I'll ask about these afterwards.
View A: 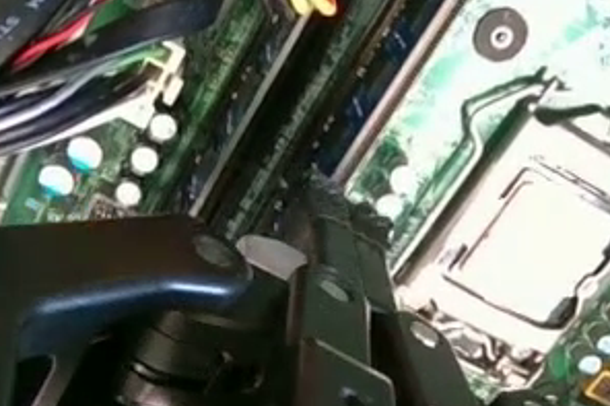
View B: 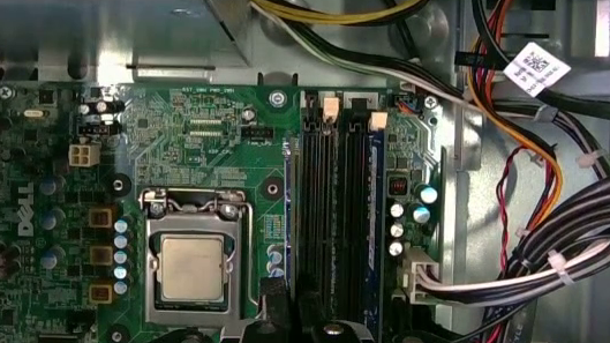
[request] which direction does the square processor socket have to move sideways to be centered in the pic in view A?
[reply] Left
